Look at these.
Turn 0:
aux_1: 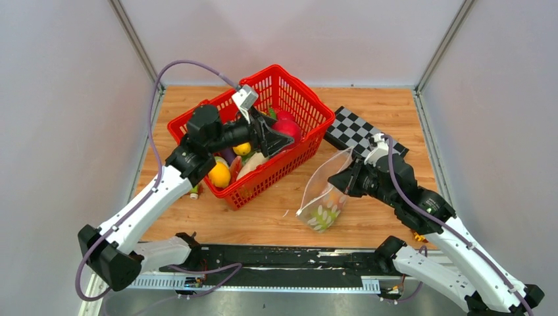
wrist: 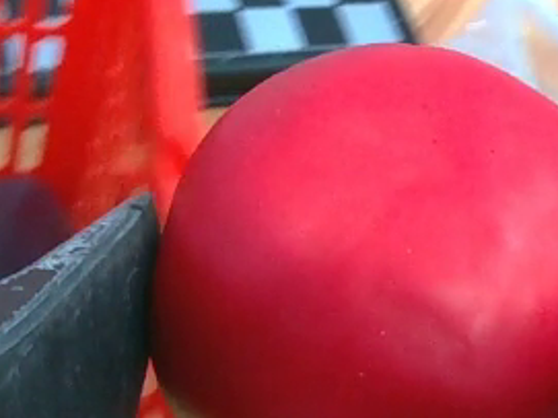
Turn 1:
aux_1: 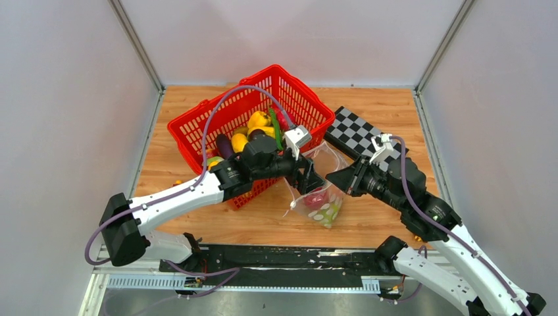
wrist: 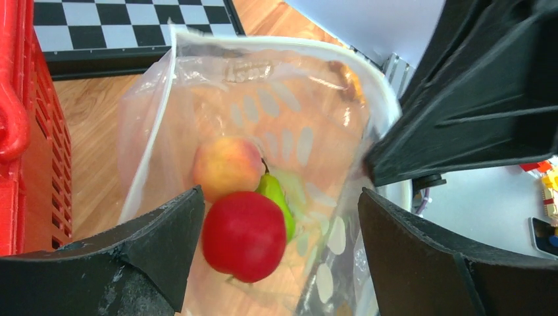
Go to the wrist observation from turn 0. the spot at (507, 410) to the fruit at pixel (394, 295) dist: 0.8 in
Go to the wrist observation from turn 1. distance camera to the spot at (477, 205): 22.2 in
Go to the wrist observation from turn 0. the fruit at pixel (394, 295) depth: 4.4 in
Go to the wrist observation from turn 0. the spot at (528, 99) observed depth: 5.1 in
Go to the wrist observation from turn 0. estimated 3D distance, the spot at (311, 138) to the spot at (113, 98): 10.0 in
